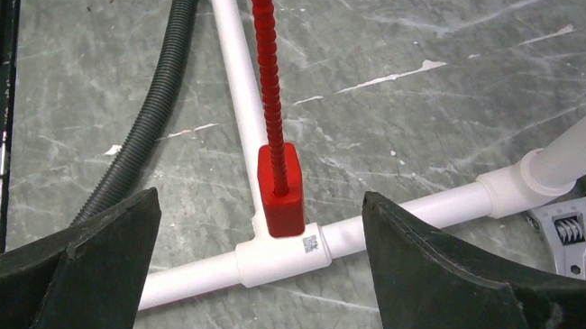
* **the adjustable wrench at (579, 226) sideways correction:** Right by 22.2 centimetres.
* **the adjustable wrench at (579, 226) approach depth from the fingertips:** 5.6 centimetres.
